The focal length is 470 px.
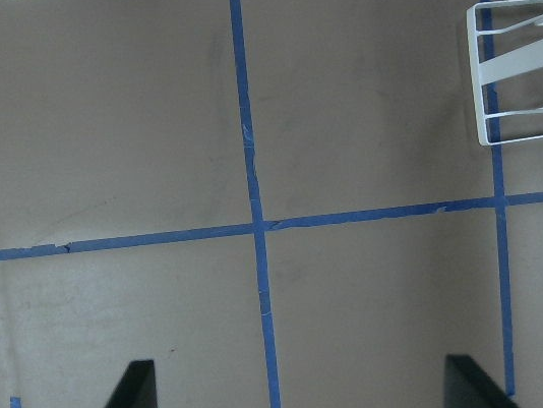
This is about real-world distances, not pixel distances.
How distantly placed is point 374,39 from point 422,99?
73 mm

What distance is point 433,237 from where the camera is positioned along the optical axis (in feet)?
1.521

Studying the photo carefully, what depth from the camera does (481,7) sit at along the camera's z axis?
0.447 metres

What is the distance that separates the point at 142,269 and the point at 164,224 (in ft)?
0.154

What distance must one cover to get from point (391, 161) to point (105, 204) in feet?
0.898

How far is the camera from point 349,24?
1.451 feet

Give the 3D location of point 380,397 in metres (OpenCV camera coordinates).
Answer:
(0.108, 0.191, 0.471)

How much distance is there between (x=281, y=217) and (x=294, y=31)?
175mm

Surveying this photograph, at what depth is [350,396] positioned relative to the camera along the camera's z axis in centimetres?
46.9

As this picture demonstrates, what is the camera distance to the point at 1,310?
0.438 metres

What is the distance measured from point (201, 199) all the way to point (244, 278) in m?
0.085

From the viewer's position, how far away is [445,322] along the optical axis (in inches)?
18.53

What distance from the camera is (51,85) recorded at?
427 millimetres

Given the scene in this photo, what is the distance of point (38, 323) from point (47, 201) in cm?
11.5

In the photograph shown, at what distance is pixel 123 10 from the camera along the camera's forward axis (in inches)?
16.79

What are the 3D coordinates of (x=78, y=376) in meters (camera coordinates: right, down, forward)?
(-0.183, 0.165, 0.448)

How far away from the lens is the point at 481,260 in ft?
1.538

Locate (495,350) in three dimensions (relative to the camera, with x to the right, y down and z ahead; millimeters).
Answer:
(223, 146, 477)

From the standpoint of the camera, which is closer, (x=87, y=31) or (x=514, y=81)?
(x=87, y=31)
